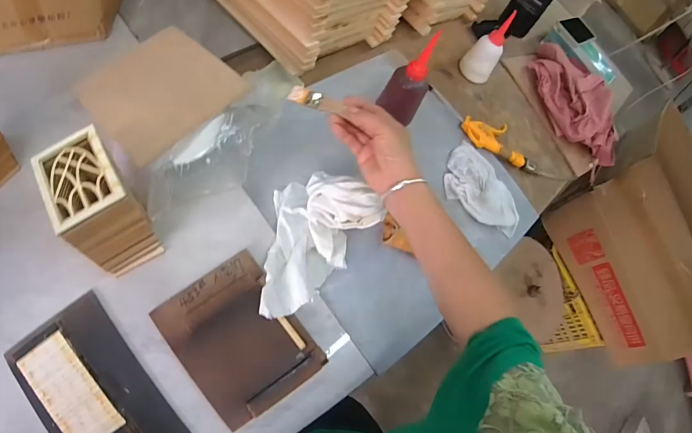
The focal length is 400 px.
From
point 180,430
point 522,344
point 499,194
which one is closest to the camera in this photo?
point 522,344

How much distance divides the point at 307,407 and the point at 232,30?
0.599m

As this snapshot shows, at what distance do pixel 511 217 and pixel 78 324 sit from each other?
647 millimetres

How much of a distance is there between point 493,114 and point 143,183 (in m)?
0.648

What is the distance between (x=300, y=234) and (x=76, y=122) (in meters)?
0.350

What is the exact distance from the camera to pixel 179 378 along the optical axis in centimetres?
39.9

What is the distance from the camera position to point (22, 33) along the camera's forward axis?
437mm

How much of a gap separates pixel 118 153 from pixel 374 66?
0.455 m

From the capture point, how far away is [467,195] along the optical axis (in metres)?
0.597

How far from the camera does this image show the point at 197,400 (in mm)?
397

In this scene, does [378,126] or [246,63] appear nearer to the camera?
[378,126]

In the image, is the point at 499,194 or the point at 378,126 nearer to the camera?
the point at 378,126

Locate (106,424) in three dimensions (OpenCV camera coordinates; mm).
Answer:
(-270, 245, 351)

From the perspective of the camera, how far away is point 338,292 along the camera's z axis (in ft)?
1.655

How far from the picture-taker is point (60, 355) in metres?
0.362

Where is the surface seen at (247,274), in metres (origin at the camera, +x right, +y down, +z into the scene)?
(-0.118, 0.069, 0.461)

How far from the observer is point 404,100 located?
1.862 ft

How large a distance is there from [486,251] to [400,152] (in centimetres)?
24.4

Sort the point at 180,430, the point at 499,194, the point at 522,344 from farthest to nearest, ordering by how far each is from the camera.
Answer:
1. the point at 499,194
2. the point at 180,430
3. the point at 522,344

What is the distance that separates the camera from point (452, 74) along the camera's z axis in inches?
29.50

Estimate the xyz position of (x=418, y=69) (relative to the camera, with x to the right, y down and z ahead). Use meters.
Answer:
(0.108, -0.205, 0.528)

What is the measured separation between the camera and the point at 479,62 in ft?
2.285
